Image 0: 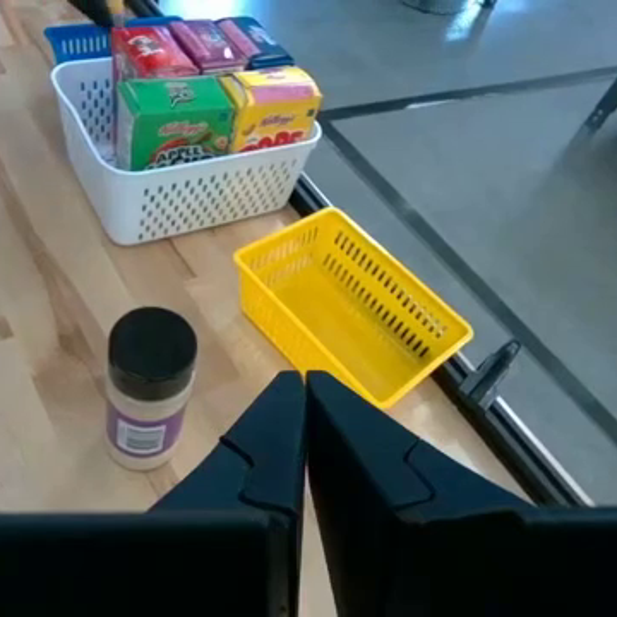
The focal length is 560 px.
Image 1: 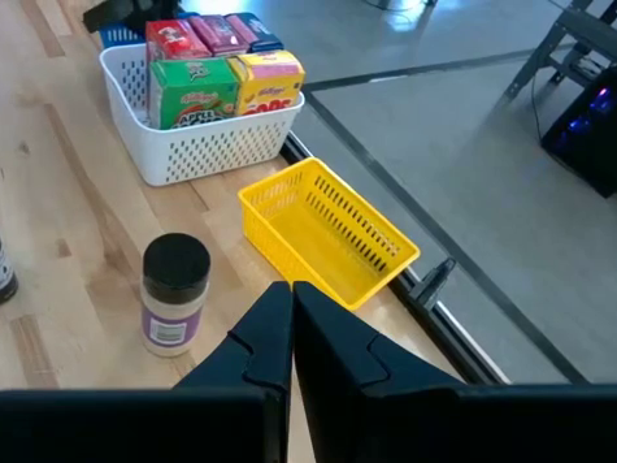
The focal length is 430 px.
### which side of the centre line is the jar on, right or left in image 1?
left

